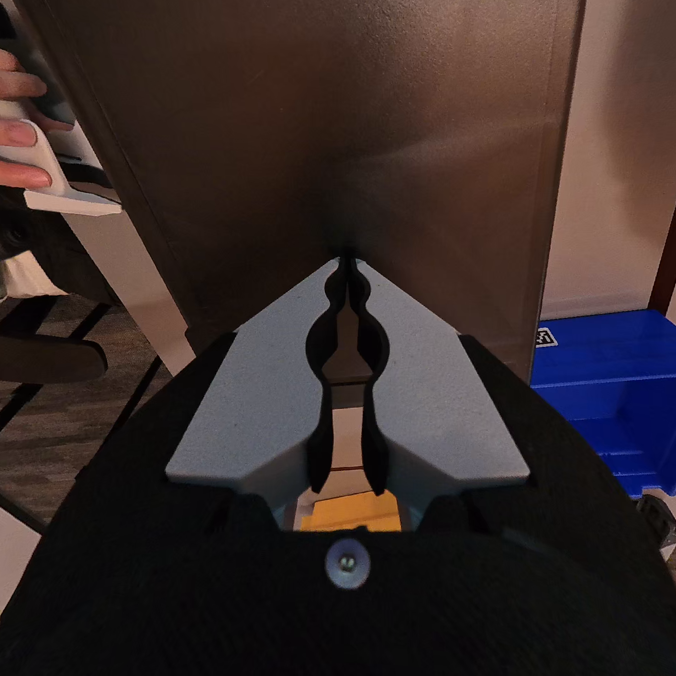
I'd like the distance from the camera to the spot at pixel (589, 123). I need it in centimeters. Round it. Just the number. 29
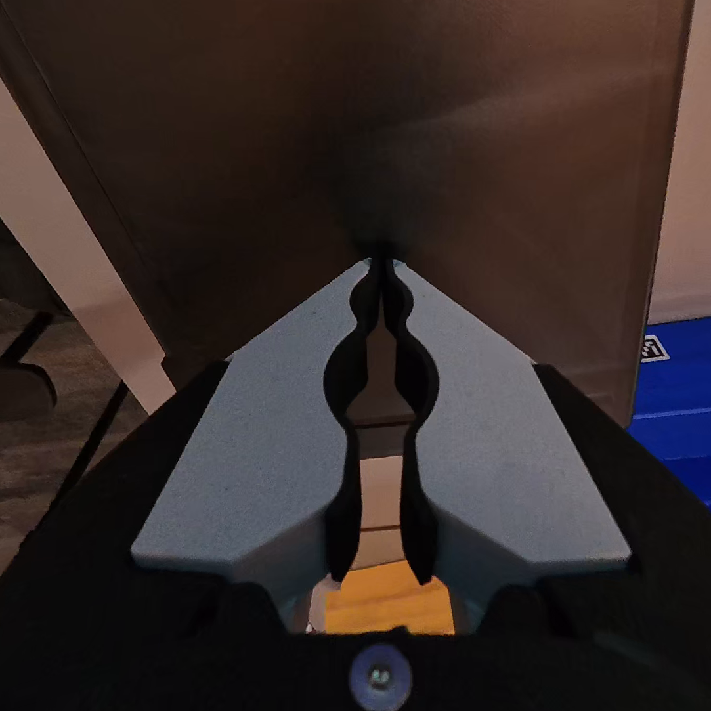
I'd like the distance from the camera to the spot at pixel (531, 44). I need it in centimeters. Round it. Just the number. 11
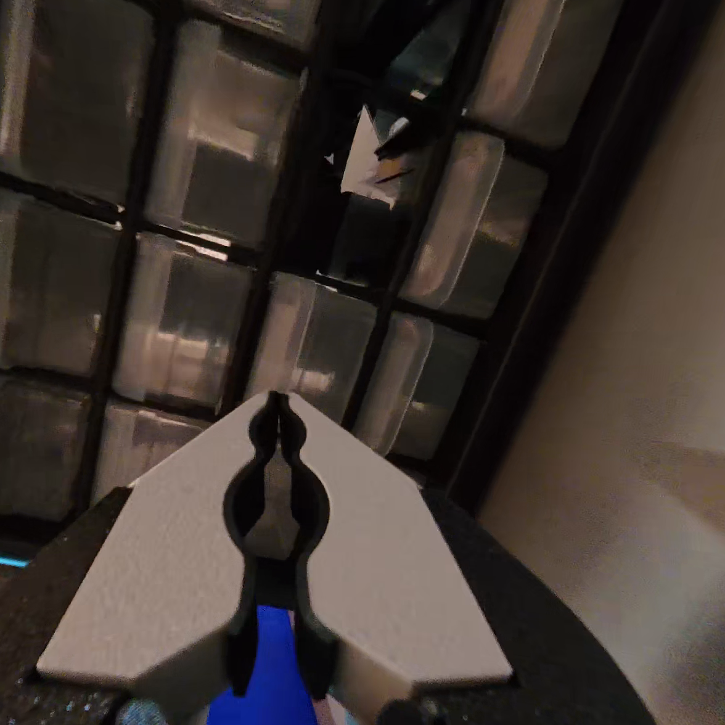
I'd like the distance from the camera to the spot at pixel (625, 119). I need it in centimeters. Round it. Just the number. 19
